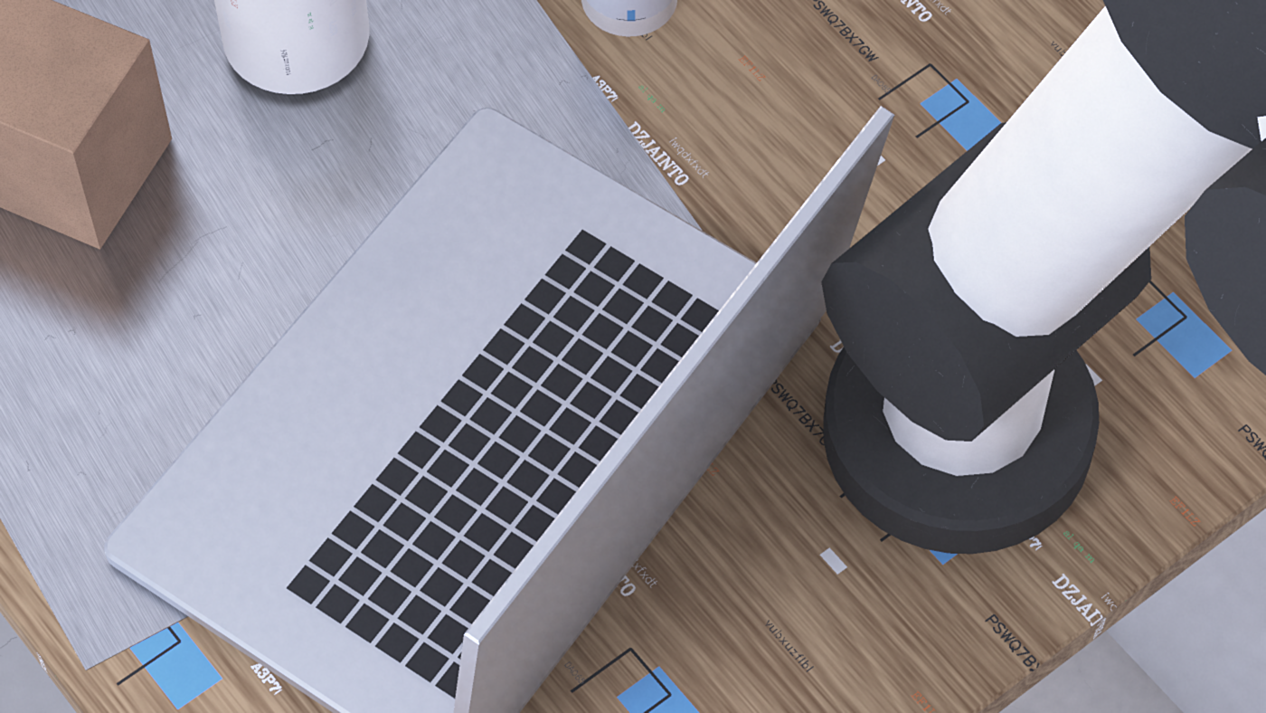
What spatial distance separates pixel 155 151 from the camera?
1.764 metres

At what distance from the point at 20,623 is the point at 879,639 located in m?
0.442

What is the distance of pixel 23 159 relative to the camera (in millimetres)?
1693

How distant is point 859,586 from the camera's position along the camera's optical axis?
1646mm

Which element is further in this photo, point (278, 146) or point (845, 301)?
point (278, 146)

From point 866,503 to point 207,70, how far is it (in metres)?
0.461

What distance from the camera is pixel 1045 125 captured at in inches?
52.67

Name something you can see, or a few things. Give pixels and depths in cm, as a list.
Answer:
- laptop (479, 425): 167.7 cm

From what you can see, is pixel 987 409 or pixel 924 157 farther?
pixel 924 157

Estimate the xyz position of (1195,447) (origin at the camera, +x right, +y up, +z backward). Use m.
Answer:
(0.298, -0.048, -1.686)

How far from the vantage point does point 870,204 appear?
5.777 feet

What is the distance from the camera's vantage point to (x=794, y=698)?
63.59 inches

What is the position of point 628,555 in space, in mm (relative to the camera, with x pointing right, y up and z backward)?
(-2, -101, -1616)

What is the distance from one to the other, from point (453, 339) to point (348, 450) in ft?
0.280

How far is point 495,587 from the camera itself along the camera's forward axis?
1630 millimetres

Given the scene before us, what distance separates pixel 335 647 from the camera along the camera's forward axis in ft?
5.298

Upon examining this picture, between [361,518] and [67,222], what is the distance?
0.804 ft

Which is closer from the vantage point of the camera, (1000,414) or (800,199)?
(1000,414)
